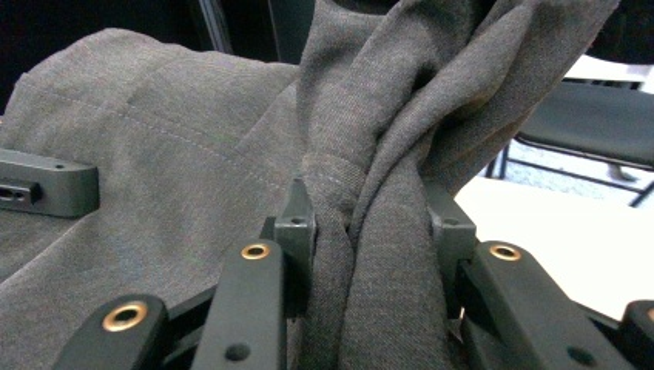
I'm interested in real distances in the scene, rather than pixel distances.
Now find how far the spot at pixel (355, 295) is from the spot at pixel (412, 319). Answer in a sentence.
That's roughly 0.013m.
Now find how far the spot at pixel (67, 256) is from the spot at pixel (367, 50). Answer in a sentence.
That's roughly 0.114m.
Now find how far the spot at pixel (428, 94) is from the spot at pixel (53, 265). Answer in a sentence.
That's roughly 0.123m.
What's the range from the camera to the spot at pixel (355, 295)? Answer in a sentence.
I'd estimate 0.072m.
